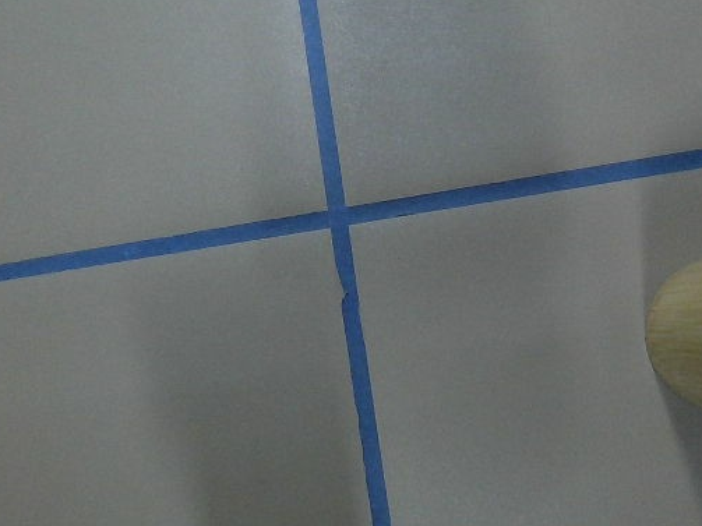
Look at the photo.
Prompt: How distant is the point at column 126, row 71 from the point at column 531, row 87?
A: 115 mm
B: 29 mm
C: 57 mm
D: 229 mm
Response: D: 229 mm

Prompt: If I'm looking through this camera, how far away is the point at column 574, row 440?
A: 338 mm
B: 158 mm
Response: A: 338 mm

Prompt: Work out how far the point at column 173, row 136 is from the camera's viewpoint.
A: 718 mm
B: 373 mm
Response: B: 373 mm

Prompt: Tell me the distance between the camera and the point at column 531, row 87.
A: 666 mm
B: 352 mm
Response: B: 352 mm

Prompt: Camera distance of the point at column 616, row 508?
A: 334 mm
B: 2957 mm
C: 1429 mm
D: 691 mm
Response: A: 334 mm

Prompt: What depth would a depth sensor at the camera report for the point at column 126, row 71?
A: 785 mm
B: 378 mm
C: 182 mm
D: 1631 mm
Response: B: 378 mm

